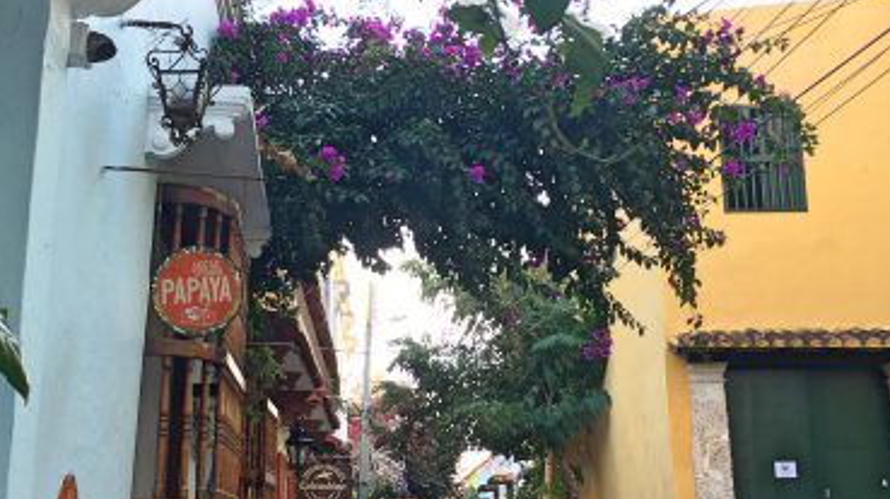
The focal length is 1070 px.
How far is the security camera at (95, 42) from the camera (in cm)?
332.0
